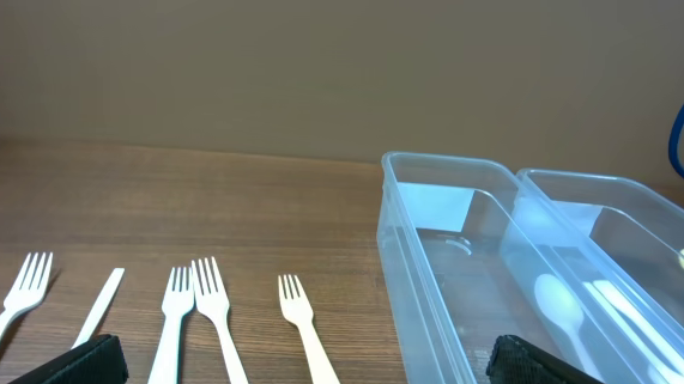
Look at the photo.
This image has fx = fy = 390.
Which way would a fan aimed from the white plastic fork located at (24, 299) at the white spoon located at (558, 305) push the air, left or right as seen by the camera?
right
Swiping the white spoon located at (558, 305) toward the gripper: right or left, from the camera's view?
left
If a conveyor moved the white plastic fork located at (24, 299) sideways until it reached the gripper, would it carry the white plastic fork located at (24, 299) right or left in the camera image?
right
